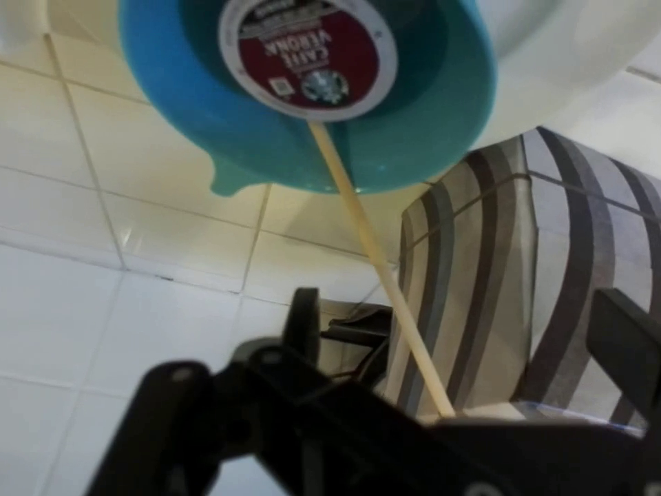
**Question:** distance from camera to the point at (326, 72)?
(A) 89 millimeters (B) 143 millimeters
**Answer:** B

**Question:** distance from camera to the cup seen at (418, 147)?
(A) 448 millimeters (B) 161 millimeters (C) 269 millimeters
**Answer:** B

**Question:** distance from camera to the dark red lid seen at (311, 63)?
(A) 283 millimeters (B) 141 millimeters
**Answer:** B

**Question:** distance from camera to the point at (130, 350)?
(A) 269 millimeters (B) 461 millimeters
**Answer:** B

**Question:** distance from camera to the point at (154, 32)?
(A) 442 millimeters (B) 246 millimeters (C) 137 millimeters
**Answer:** C

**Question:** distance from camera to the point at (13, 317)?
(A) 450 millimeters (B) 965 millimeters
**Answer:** A

